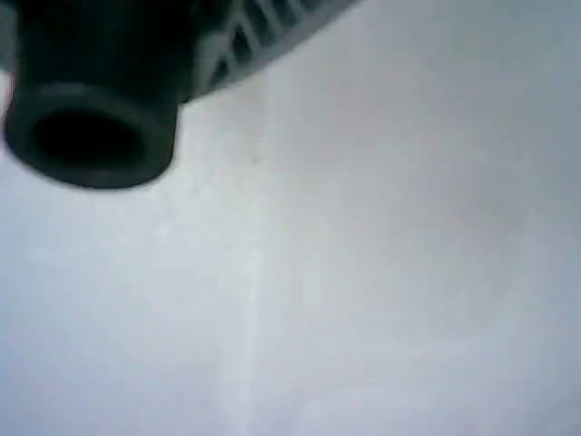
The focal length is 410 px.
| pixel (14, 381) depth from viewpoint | 180mm |
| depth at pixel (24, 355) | 186mm |
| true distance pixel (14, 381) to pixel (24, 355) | 11mm |
